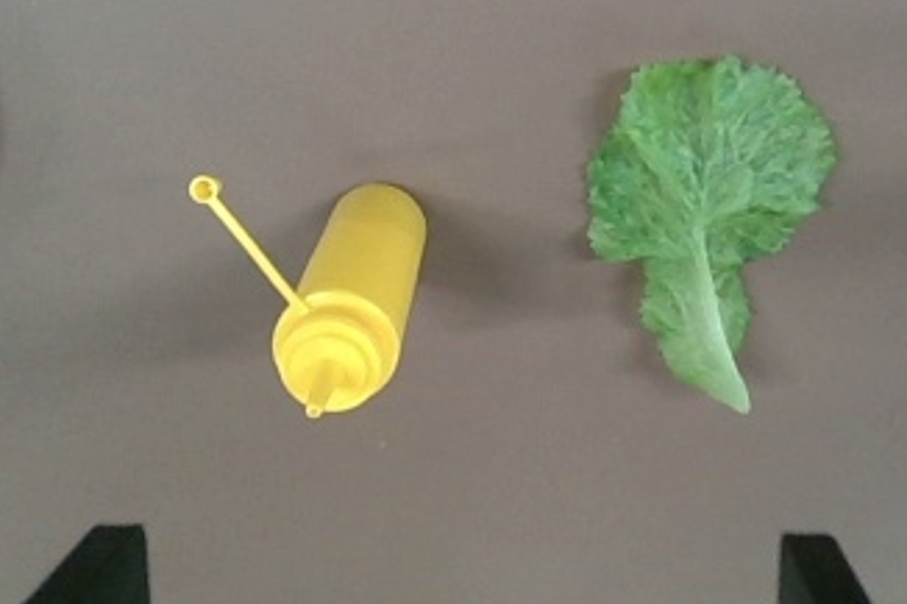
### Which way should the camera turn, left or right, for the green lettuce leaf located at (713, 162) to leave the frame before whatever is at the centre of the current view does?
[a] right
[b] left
b

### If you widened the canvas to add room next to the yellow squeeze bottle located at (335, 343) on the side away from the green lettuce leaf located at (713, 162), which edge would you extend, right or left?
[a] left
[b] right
a

